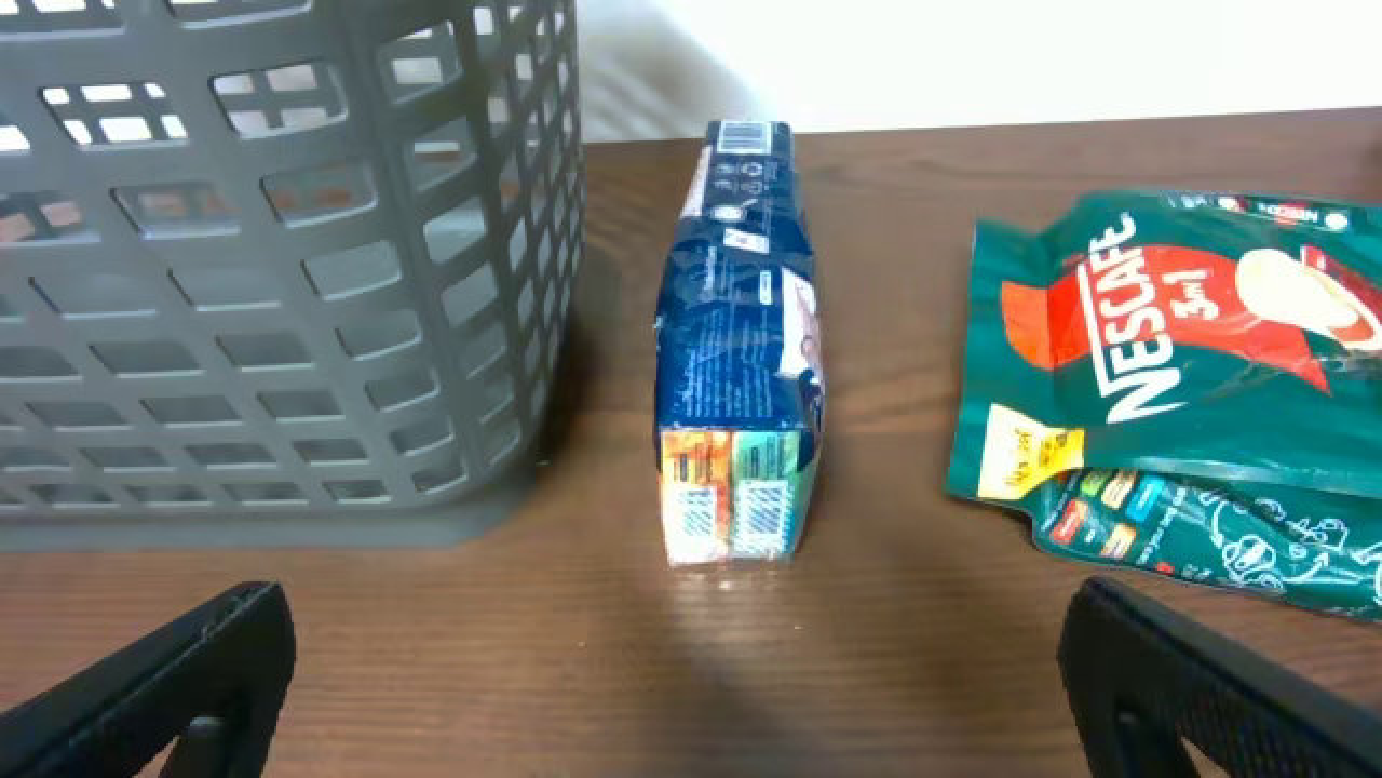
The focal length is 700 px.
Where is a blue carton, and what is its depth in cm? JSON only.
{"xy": [739, 368], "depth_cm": 25.0}
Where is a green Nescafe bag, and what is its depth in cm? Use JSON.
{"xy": [1188, 411], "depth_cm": 24.1}
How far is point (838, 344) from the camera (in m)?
0.37
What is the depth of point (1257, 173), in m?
0.49
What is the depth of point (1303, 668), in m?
0.23
